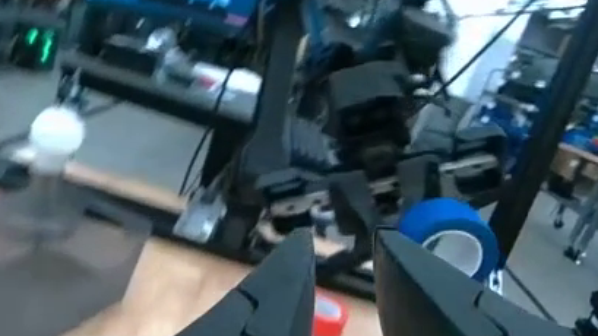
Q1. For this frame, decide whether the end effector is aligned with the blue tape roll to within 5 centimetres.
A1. Nope.

